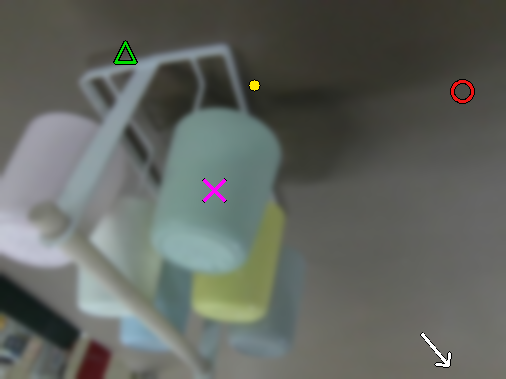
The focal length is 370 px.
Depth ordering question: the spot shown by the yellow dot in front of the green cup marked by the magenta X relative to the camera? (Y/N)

N.

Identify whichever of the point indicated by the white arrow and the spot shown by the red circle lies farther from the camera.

point indicated by the white arrow

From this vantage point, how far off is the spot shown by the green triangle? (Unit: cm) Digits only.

29.5

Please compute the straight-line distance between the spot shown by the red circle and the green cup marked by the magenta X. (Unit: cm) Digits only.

22.2

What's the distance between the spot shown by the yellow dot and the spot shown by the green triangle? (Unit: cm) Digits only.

10.6

